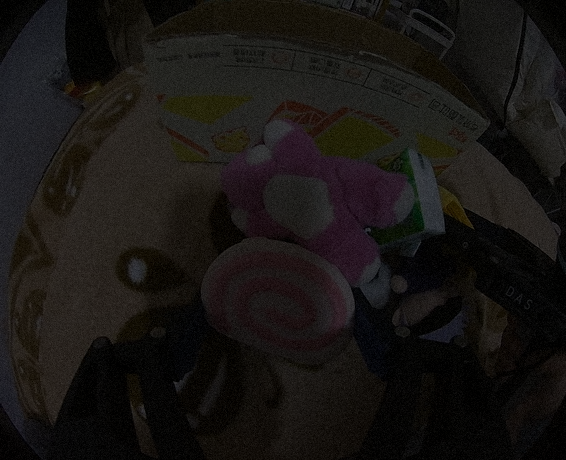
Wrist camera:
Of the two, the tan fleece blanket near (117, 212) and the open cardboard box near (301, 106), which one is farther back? the tan fleece blanket
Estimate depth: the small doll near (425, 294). 12.6 cm
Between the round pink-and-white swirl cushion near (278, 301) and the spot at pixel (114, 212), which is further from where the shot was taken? the spot at pixel (114, 212)
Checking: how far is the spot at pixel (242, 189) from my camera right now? 13.2 cm
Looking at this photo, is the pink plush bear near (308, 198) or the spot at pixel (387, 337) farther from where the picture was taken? the pink plush bear near (308, 198)
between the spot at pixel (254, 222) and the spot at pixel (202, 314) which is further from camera the spot at pixel (254, 222)
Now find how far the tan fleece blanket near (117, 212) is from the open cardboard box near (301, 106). 16.6 cm
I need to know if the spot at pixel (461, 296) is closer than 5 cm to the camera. no
